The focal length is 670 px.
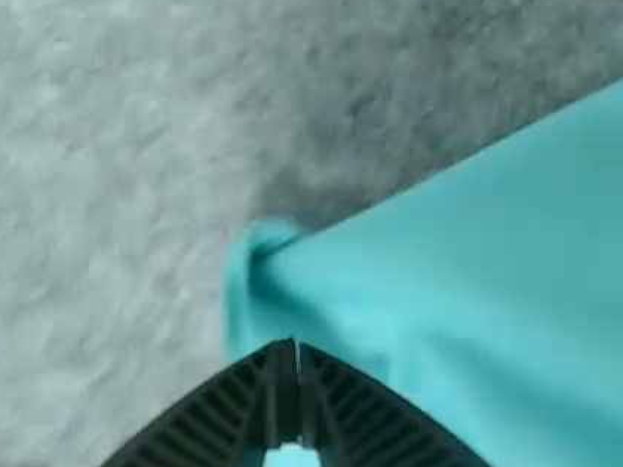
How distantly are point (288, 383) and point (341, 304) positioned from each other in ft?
0.171

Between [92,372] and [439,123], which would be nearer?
[439,123]

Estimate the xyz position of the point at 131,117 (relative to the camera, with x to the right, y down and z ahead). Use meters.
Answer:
(-0.051, -0.032, 0.191)

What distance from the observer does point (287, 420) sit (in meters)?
0.121

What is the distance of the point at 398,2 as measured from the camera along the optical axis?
6.80 inches

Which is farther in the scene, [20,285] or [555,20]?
[20,285]

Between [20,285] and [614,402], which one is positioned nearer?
[614,402]

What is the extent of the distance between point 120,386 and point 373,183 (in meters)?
0.095

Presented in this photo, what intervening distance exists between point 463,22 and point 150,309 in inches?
4.57

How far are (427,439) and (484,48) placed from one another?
0.354 feet

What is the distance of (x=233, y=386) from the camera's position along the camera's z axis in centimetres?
11.7

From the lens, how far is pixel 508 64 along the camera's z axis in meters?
0.168

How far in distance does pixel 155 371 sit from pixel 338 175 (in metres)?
0.078

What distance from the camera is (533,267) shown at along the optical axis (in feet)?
0.556

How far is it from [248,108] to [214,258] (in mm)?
43

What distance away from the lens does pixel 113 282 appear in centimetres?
19.6

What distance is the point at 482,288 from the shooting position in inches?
6.76

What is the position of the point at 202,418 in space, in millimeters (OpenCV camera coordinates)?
(-17, 30, 107)

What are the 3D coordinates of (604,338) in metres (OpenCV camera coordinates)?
(0.074, 0.027, 0.167)

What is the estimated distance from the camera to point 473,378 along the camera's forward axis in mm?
175

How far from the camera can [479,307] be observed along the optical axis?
0.564 feet
